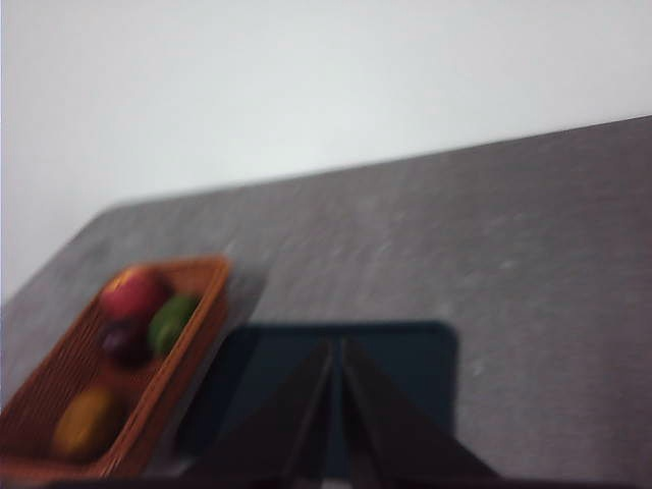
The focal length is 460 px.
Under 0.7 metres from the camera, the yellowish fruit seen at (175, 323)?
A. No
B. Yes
B.
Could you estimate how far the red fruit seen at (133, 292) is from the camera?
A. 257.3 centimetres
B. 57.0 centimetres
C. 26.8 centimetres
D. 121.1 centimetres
B.
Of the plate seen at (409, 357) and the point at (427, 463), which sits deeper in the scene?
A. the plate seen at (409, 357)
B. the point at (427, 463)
A.
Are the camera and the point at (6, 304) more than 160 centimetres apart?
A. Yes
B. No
B.
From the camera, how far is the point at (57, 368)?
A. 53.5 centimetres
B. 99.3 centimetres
A.
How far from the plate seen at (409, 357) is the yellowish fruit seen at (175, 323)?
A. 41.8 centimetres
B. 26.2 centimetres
B.
